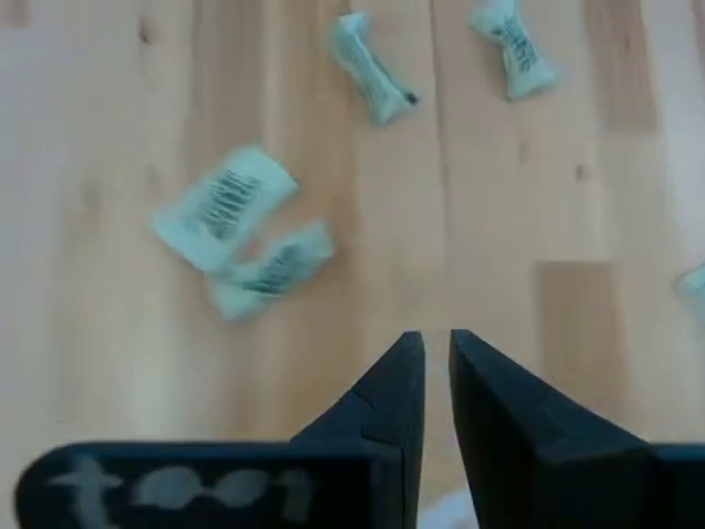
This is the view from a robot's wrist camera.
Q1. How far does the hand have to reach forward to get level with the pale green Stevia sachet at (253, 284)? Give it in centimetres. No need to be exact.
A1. 10 centimetres.

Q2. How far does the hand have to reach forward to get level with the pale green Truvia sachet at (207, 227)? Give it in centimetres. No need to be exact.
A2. 11 centimetres.

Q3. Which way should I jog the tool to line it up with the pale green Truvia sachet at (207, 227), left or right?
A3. Left.

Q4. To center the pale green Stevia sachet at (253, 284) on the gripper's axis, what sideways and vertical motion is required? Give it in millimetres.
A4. 76 millimetres to the left, then 24 millimetres down.

